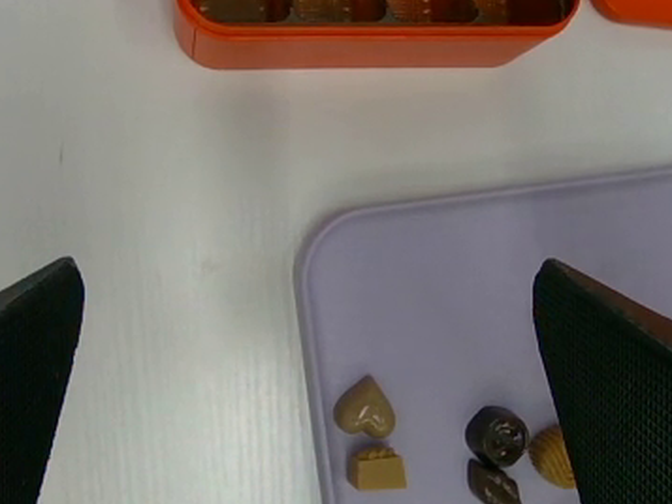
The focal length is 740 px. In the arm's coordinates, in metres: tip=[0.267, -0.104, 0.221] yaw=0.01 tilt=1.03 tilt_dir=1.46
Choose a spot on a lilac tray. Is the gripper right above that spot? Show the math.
Lilac tray: at (411, 290)
Going straight down, the gripper lands at: (225, 289)
Gap right in the picture ≈ 0.092 m
Gap up in the picture ≈ 0.000 m
Picture right, in the arm's axes = (cos(yaw), sin(yaw)) = (cos(0.01), sin(0.01)) = (1.000, 0.010)
Picture up, in the arm's axes = (-sin(yaw), cos(yaw)) = (-0.010, 1.000)
Move = gap right · picture right + gap up · picture up = 0.092 · (1.000, 0.010) + 0.000 · (-0.010, 1.000) = (0.092, 0.001) m
Goal = tip + move = (0.267, -0.104) + (0.092, 0.001) = (0.359, -0.103) m
Length of the move = √(0.092² + 0.001²) = 0.092 m
Lined up (within 0.02 m)? 0.092 ≥ 0.02, so no
